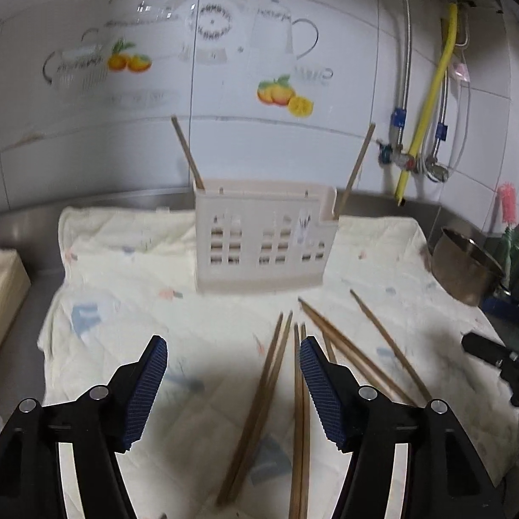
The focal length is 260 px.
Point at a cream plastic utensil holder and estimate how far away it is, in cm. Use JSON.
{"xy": [262, 236], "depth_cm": 31.0}
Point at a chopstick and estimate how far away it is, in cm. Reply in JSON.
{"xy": [427, 397], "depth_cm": 21.6}
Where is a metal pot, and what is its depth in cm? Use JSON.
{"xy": [451, 269], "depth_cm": 37.1}
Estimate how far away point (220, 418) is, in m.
0.212
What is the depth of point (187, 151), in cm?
36.0
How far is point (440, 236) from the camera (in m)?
0.537
